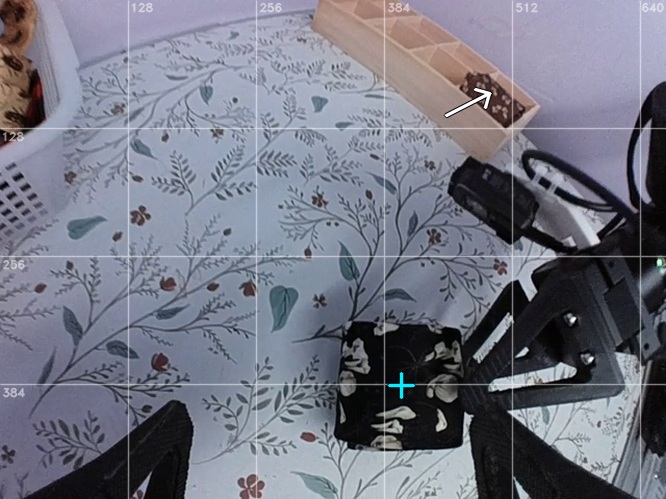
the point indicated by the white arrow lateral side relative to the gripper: right
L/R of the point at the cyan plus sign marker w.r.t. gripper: right
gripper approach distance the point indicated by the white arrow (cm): 32
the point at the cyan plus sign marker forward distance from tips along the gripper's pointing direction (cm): 6
